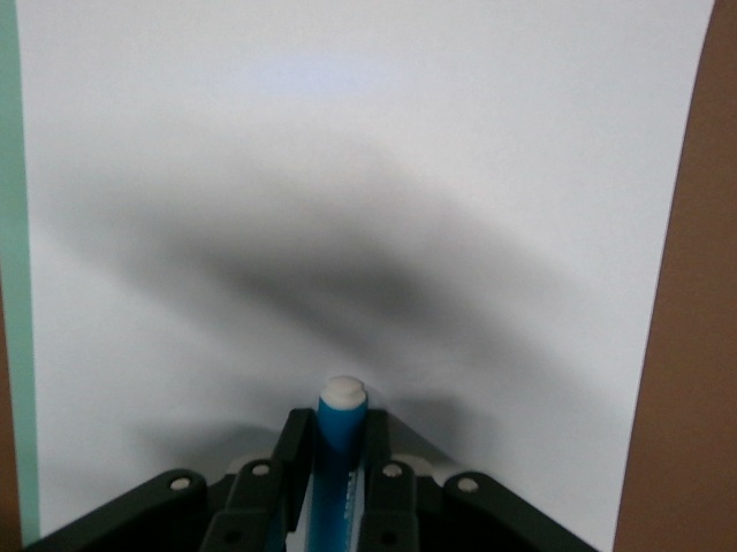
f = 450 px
depth of pixel column 39, row 250 ... 146 millimetres
depth reading for pixel column 690, row 435 ... 161 millimetres
estimated depth of pixel column 118, row 290 ... 148 millimetres
pixel column 230, row 354 z-depth ... 152 millimetres
Distance (pixel column 39, row 250, pixel column 230, row 354) ... 71 millimetres
depth of pixel column 409, row 383 ... 154 millimetres
pixel column 480, row 377 depth from viewpoint ... 155 millimetres
distance camera to pixel column 560, row 406 ... 157 millimetres
